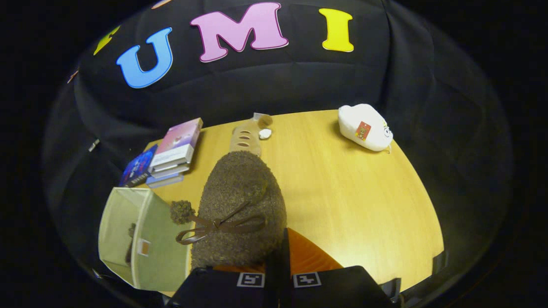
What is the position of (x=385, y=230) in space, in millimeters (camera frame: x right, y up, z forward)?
(252, -191, 261)

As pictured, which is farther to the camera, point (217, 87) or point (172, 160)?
point (217, 87)

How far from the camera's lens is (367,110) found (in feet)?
1.40

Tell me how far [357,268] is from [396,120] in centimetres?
92.9

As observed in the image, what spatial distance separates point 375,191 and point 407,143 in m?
0.58

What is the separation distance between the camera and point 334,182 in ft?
1.30

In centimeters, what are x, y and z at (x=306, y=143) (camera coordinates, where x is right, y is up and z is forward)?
(10.6, 4.0, 52.9)

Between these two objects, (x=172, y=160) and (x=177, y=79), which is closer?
(x=172, y=160)

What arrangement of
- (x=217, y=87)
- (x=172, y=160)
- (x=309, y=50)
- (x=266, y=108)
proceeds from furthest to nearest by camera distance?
(x=266, y=108) → (x=217, y=87) → (x=309, y=50) → (x=172, y=160)

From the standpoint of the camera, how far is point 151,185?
0.46 m

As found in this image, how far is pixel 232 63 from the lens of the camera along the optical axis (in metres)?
0.55

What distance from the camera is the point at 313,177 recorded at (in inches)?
16.55

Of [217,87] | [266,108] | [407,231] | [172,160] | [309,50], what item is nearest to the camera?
[407,231]

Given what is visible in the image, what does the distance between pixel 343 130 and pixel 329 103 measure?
340 mm

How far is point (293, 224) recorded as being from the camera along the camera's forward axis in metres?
0.33

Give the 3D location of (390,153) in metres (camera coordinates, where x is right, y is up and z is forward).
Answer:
(0.375, 0.012, 0.430)

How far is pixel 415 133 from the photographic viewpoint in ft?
1.91

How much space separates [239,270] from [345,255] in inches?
11.36

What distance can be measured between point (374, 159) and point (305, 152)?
222mm

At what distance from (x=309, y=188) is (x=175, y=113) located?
2.366 feet

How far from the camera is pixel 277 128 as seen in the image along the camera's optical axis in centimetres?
62.7

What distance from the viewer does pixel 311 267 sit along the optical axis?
71 mm

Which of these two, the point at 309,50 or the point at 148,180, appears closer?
the point at 148,180
